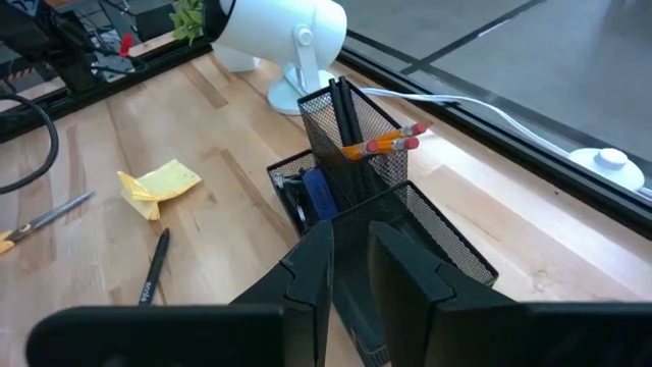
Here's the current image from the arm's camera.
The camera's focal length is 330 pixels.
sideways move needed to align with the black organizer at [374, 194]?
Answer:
For the black organizer at [374, 194]: 0.031 metres right.
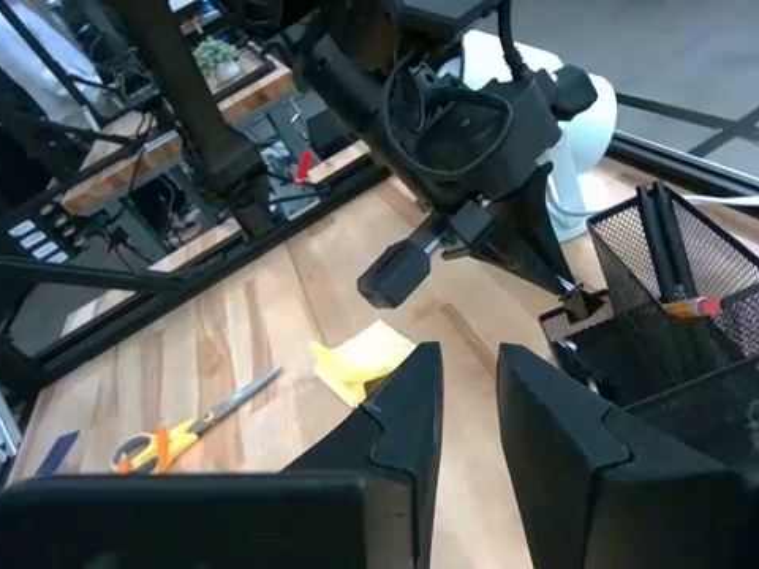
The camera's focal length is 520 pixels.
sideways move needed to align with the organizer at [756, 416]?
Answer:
For the organizer at [756, 416]: 0.173 metres right.
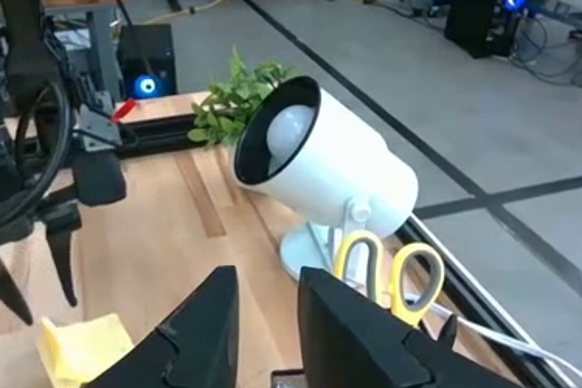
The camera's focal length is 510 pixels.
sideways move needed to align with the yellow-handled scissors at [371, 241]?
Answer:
For the yellow-handled scissors at [371, 241]: 0.085 metres right.
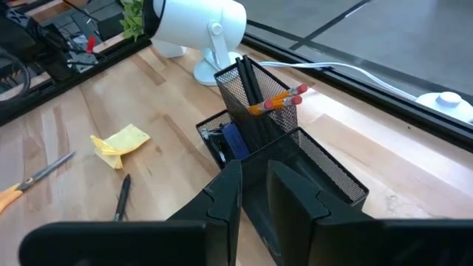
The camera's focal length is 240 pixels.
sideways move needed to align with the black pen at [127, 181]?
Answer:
For the black pen at [127, 181]: 0.168 metres left.
